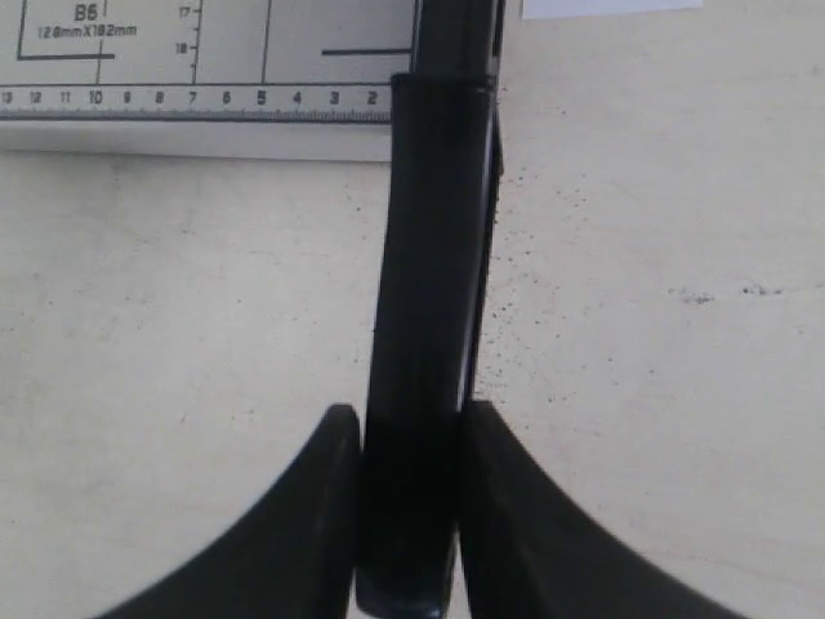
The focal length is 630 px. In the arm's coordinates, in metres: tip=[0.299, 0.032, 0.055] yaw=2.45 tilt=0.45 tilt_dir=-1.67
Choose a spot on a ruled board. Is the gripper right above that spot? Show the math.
Ruled board: at (195, 78)
Where the gripper would land: (407, 451)
Error right in the picture ≈ -0.067 m
Error up in the picture ≈ 0.086 m
Picture right, in the arm's axes = (cos(yaw), sin(yaw)) = (cos(2.45), sin(2.45)) = (-0.770, 0.638)
Picture up, in the arm's axes = (-sin(yaw), cos(yaw)) = (-0.638, -0.770)
Move = error right × picture right + error up × picture up = -0.067 × (-0.770, 0.638) + 0.086 × (-0.638, -0.770) = (-0.003, -0.109) m
New position = tip + move = (0.299, 0.032) + (-0.003, -0.109) = (0.296, -0.077) m
Length of the move = √((-0.003)² + (-0.109)²) = 0.109 m
Lined up (within 0.02 m)? 0.109 ≥ 0.02, so no
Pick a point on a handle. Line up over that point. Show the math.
Handle: at (426, 258)
Where the gripper would land: (407, 451)
Error right in the picture ≈ 0.006 m
Error up in the picture ≈ 0.036 m
Picture right, in the arm's axes = (cos(yaw), sin(yaw)) = (cos(2.45), sin(2.45)) = (-0.770, 0.638)
Picture up, in the arm's axes = (-sin(yaw), cos(yaw)) = (-0.638, -0.770)
Move = error right × picture right + error up × picture up = 0.006 × (-0.770, 0.638) + 0.036 × (-0.638, -0.770) = (-0.028, -0.024) m
New position = tip + move = (0.299, 0.032) + (-0.028, -0.024) = (0.271, 0.008) m
Length of the move = √((-0.028)² + (-0.024)²) = 0.037 m
Lined up before moving (within 0.02 m)? 0.037 ≥ 0.02, so no
